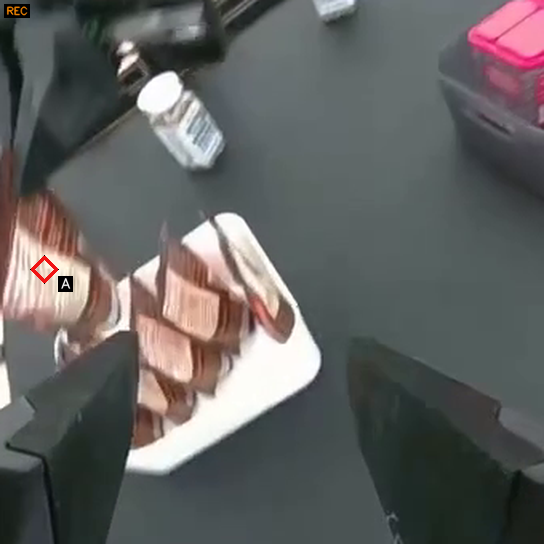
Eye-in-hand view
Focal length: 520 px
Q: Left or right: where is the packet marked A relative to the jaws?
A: left
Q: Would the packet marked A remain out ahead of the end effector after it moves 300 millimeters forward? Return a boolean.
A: False
